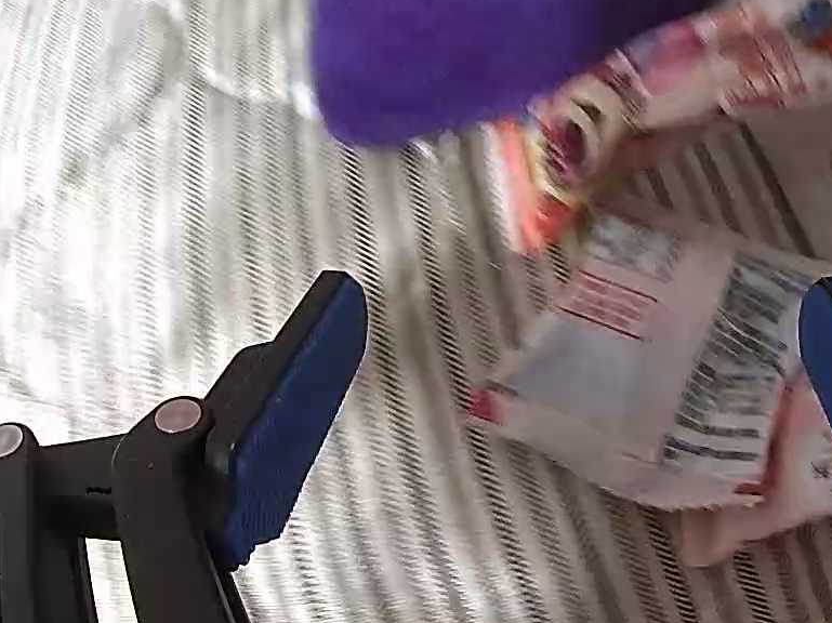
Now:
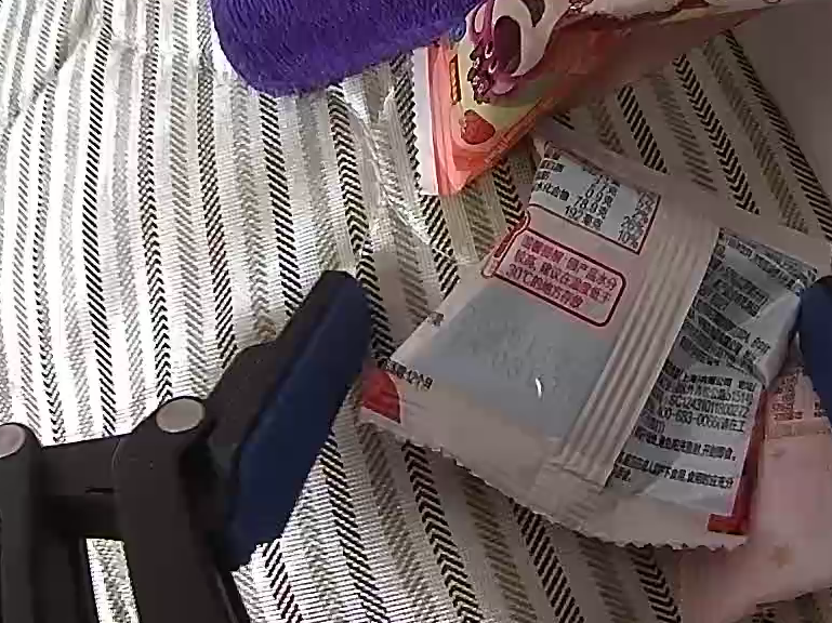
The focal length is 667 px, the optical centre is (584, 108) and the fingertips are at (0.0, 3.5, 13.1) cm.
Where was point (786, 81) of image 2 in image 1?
[772, 137]
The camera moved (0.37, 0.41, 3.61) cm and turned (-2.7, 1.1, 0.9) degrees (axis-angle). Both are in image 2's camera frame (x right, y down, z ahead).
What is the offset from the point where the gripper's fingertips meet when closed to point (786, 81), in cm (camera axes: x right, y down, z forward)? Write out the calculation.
In image 1: (772, 137)
Lens distortion: small
With the camera's turn undone = (772, 137) rotated by (2.7, -1.1, -0.9) degrees = (758, 103)
Shift in x = 758 − 786 = -28 px
Pixels from centre = 758 − 584 = 174 px
Depth = (focal length × move right − pixels from centre × move ahead) / shift = (667 × 0.37 − 174 × 3.61) / (-28) = (246.79 − 628.14) / (-28) = -381.35 / (-28) = 13.6 cm
Right of the camera = (x − centre x) × depth / focal length = (786 − 584) × 13.6 / 667 = 4.1 cm
Down from the camera = (y − centre y) × depth / focal length = (81 − 108) × 13.6 / 667 = -0.6 cm
From the fingertips = (right, down, depth) − fingertips = (4.1, -0.6, 13.6) − (0.0, 3.5, 13.1) = (4.1, -4.1, 0.5) cm
Between the fingers? no
